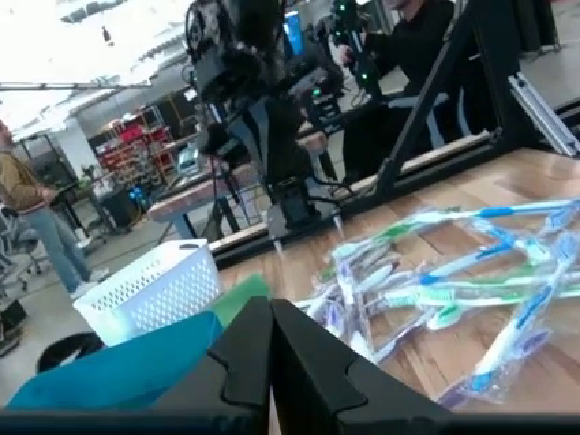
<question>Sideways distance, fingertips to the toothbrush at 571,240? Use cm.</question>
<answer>right 29.4 centimetres</answer>
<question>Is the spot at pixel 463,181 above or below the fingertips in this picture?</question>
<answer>above</answer>
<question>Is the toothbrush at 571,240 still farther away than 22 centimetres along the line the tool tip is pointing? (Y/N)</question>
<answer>Y</answer>
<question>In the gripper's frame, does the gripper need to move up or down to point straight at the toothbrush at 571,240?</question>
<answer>down</answer>
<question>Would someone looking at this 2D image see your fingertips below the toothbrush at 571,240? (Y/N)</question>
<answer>Y</answer>
